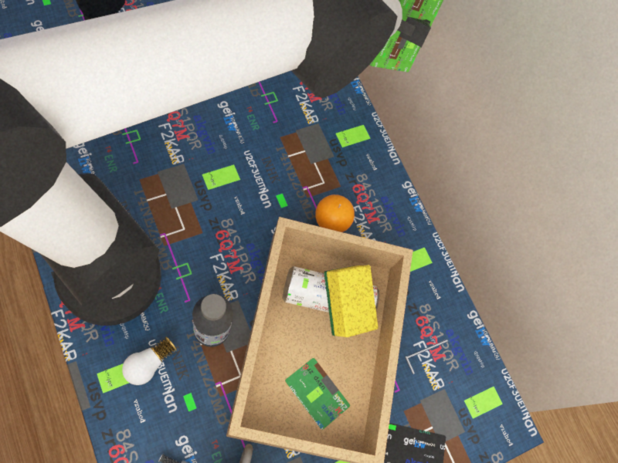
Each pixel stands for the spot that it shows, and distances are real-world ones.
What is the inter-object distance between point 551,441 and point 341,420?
47.92 inches

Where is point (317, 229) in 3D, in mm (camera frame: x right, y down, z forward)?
(13, -3, 857)

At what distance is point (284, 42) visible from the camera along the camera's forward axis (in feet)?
1.697

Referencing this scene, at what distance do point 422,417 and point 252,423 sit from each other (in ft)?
0.800

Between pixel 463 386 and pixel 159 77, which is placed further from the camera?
pixel 463 386

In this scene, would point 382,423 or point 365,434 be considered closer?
point 382,423

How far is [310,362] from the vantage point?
86.1 cm

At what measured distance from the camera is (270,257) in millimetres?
831

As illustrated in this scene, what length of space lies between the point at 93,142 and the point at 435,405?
65.0 centimetres

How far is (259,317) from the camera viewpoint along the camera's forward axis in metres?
0.799

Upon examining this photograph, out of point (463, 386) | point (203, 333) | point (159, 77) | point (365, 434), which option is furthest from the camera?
point (463, 386)

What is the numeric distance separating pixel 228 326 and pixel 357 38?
0.399 meters

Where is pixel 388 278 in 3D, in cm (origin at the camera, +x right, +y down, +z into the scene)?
(12.3, 7.2, 92.2)

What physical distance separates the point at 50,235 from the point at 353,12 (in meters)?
0.333

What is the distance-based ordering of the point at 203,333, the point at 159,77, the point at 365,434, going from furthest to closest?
the point at 365,434 > the point at 203,333 > the point at 159,77

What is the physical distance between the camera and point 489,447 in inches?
34.09

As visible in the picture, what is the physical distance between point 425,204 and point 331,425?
679mm

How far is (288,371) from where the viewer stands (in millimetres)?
852

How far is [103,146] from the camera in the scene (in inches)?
36.49

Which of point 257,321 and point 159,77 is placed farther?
point 257,321

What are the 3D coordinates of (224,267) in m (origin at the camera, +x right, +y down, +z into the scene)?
(-0.126, 0.053, 0.892)

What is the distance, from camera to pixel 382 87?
1384 mm

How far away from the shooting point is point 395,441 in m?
0.846
